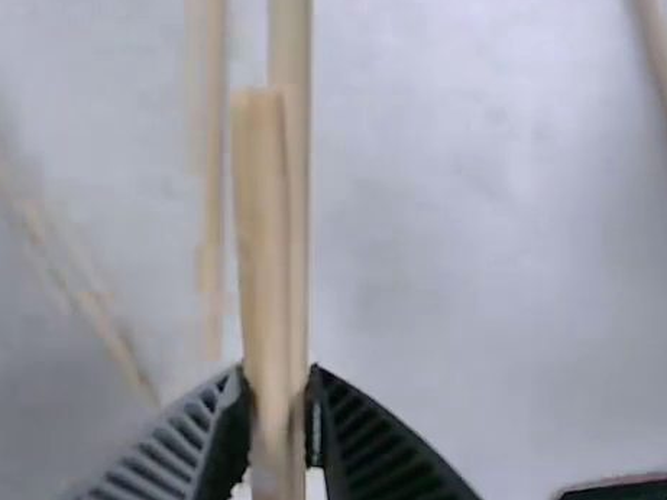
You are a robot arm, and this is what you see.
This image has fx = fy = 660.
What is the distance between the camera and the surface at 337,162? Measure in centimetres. 18.1 centimetres
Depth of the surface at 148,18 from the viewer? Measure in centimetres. 15.6 centimetres
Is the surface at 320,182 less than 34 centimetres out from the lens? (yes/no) yes
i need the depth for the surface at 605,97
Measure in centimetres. 18.0 centimetres
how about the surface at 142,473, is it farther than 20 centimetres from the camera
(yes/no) no
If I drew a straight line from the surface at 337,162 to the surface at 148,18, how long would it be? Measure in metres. 0.061 metres
